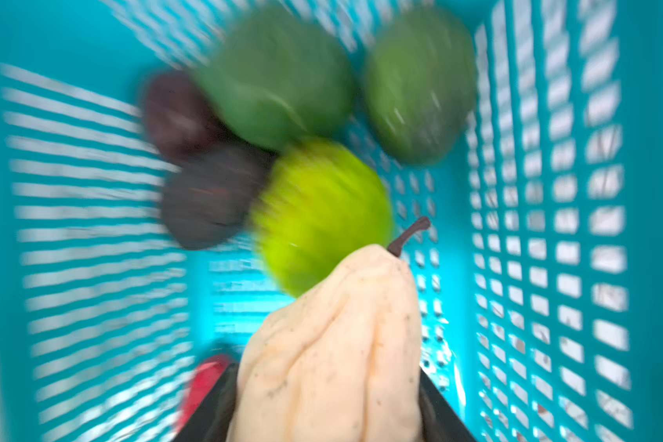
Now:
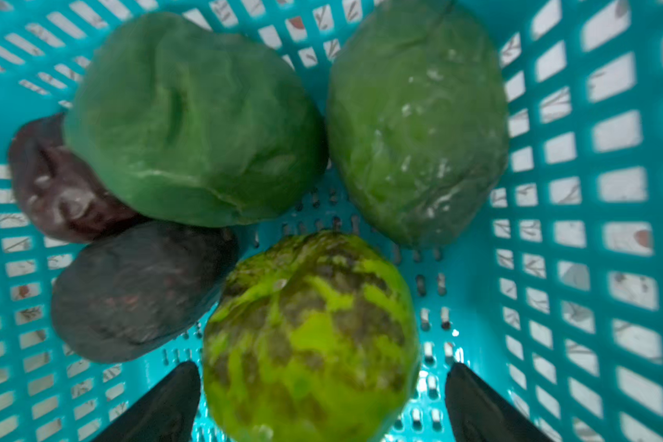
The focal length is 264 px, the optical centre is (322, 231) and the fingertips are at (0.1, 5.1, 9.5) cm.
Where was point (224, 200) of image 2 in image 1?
[293, 120]
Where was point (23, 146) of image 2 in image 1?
[159, 88]
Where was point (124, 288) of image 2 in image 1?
[219, 183]
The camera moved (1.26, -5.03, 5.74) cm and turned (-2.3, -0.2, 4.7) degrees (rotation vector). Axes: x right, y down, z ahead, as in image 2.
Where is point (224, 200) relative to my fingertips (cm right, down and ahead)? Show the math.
Match in image 1: (293, 120)
Lens distortion: small, but non-square pixels can throw off triangulation
Depth ~ 8.7 cm
Right of the camera = (x - centre x) * depth / focal length = (224 - 322) * 8.7 / 264 = -3.2 cm
Down from the camera = (y - centre y) * depth / focal length = (200 - 231) * 8.7 / 264 = -1.0 cm
From the fingertips = (right, down, depth) - fingertips = (-3.2, -1.0, 8.7) - (0.1, 5.1, 9.5) = (-3.3, -6.1, -0.8) cm
Between the fingers? no
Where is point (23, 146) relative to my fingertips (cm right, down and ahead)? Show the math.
Match in image 1: (159, 88)
Lens distortion: small
With the camera's turn undone = (159, 88) rotated by (2.3, 0.2, -4.7) degrees = (145, 89)
Disparity in x = 145 - 23 = 122 px
Pixels from centre = 145 - 322 = -177 px
Depth = (focal length * move right - pixels from centre * move ahead) / disparity = (264 * 1.26 - (-177) * 5.74) / 122 = (332.64 - (-1015.98)) / 122 = 1348.62 / 122 = 11.1 cm
Right of the camera ~ -12.6 cm
Down from the camera ~ -3.3 cm
From the fingertips = (right, down, depth) - fingertips = (-12.6, -3.3, 11.1) - (0.1, 5.1, 9.5) = (-12.7, -8.4, 1.6) cm
Between the fingers? no
